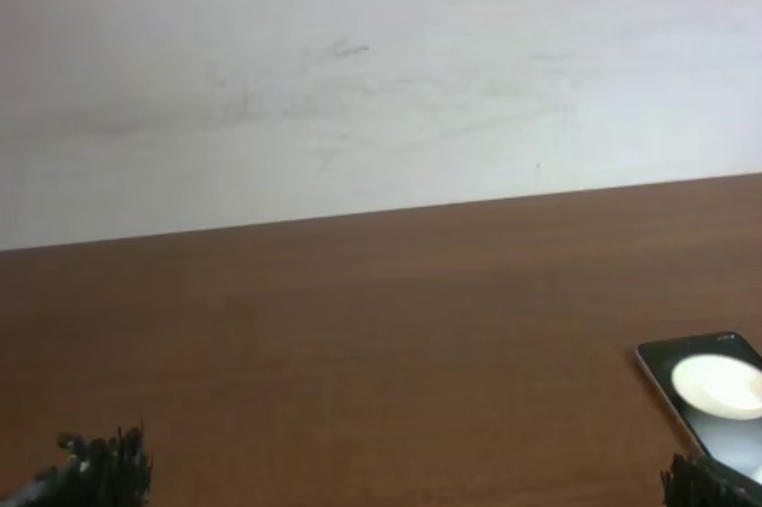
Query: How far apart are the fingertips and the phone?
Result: 0.287 metres
